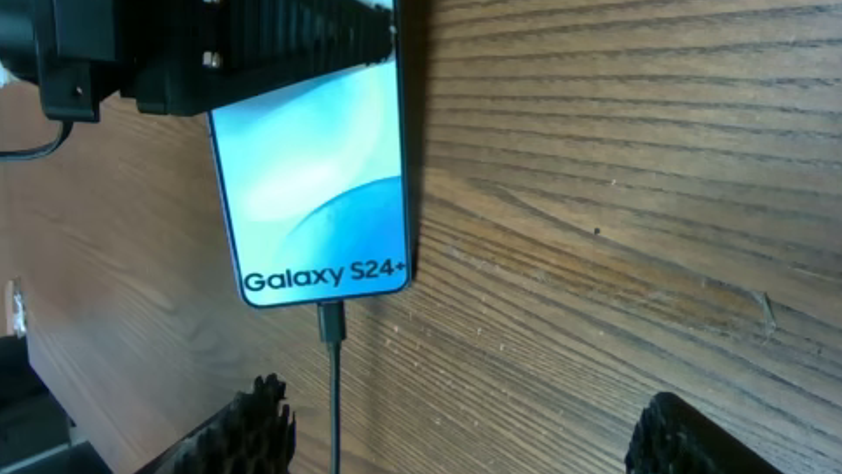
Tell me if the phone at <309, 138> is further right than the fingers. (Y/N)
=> N
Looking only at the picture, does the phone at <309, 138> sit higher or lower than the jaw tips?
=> Higher
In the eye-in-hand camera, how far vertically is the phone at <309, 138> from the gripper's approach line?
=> Up: 0.3 cm
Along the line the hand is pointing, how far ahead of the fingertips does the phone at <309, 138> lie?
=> 14.9 cm
